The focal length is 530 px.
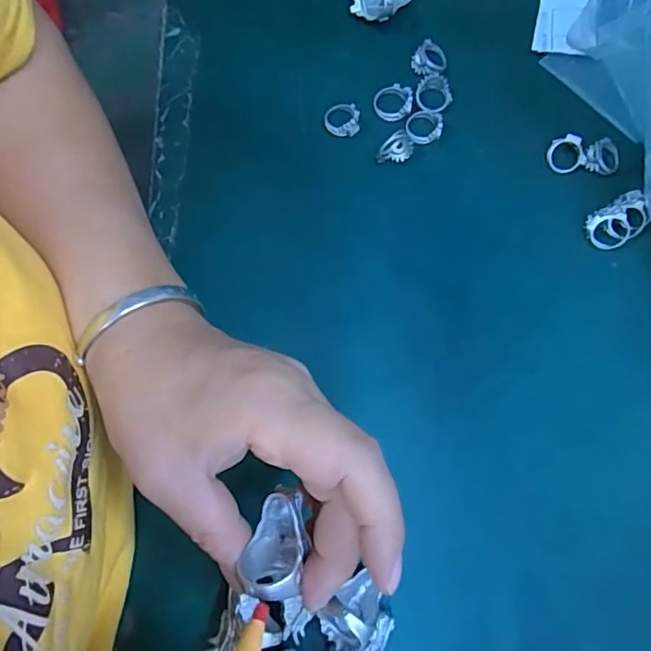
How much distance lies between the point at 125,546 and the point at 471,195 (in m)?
0.269

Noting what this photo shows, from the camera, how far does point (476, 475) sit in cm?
28.4

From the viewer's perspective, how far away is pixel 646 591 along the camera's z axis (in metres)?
0.271

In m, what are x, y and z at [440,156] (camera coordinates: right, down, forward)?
(0.070, -0.102, 0.320)

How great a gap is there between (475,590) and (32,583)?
0.206 m

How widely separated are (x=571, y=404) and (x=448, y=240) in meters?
0.113

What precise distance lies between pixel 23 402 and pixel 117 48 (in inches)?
48.85

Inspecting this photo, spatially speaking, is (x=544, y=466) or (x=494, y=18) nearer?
(x=544, y=466)

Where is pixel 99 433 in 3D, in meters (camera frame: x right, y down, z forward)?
(-0.092, 0.044, 0.216)

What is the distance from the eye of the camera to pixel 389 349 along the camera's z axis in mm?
296

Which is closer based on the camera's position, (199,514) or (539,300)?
(199,514)

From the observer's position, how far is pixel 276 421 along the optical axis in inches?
6.44

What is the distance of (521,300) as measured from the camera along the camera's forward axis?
0.986ft

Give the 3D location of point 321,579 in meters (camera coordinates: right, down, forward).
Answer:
(-0.001, 0.086, 0.179)

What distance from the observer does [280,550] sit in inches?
7.94

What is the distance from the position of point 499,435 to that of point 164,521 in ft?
0.606

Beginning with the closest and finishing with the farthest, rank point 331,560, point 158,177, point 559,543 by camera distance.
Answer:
point 331,560
point 559,543
point 158,177

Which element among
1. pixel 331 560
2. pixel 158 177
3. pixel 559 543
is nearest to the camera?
pixel 331 560

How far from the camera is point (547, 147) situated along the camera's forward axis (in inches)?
12.57

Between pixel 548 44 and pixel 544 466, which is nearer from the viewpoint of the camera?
pixel 544 466

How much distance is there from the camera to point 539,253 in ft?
1.011

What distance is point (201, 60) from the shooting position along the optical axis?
0.337 metres

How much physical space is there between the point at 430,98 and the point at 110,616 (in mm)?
335
